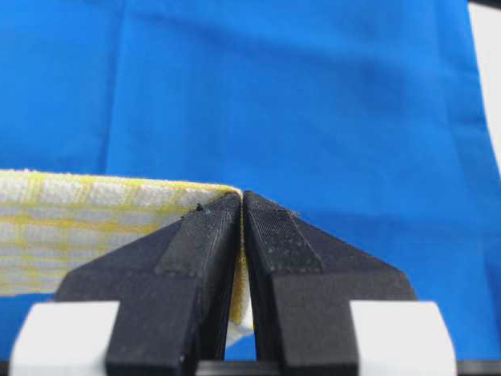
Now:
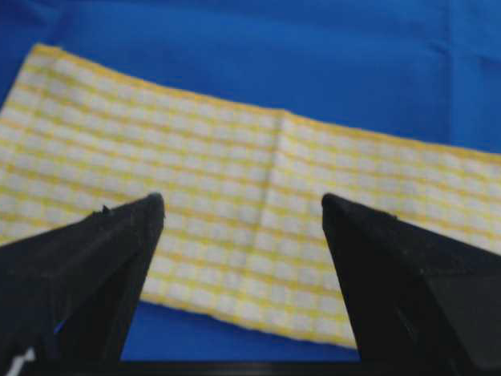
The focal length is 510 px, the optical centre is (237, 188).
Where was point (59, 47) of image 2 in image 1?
out of view
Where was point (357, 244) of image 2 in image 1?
on the gripper
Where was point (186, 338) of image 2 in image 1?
out of view
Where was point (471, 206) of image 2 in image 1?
out of view
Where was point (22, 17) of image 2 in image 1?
out of view
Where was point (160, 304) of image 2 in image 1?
out of view
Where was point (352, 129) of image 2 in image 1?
out of view
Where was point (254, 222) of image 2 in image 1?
out of view
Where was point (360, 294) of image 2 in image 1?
on the gripper
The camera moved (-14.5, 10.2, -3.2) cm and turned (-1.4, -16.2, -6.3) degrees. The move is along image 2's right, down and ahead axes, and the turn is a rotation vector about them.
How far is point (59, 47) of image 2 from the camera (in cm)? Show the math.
In image 1: out of view, so can't triangulate
Estimated depth ~ 35.1 cm
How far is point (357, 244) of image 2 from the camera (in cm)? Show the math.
In image 1: it moves with the camera, so can't triangulate
Estimated depth ~ 12.8 cm
